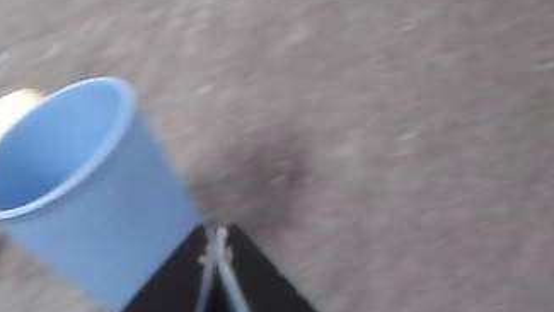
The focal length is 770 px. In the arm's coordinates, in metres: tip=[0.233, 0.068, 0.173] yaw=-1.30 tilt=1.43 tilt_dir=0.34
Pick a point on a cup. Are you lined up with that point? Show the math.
Cup: pixel (75, 183)
Spot straight below the gripper: below the picture
Gap right in the picture: about -0.085 m
Gap up in the picture: about 0.134 m
Picture right, in the arm's axes = (cos(yaw), sin(yaw)) = (cos(-1.30), sin(-1.30)) = (0.267, -0.964)
Picture up, in the arm's axes = (-sin(yaw), cos(yaw)) = (0.964, 0.267)
Move = gap right * picture right + gap up * picture up = -0.085 * (0.267, -0.964) + 0.134 * (0.964, 0.267) = (0.106, 0.118) m
Target = tip + move = (0.233, 0.068) + (0.106, 0.118) = (0.339, 0.186) m
Length of the move = sqrt(0.106^2 + 0.118^2) = 0.159 m
Lined up (within 0.02 m)? 0.159 >= 0.02, so no
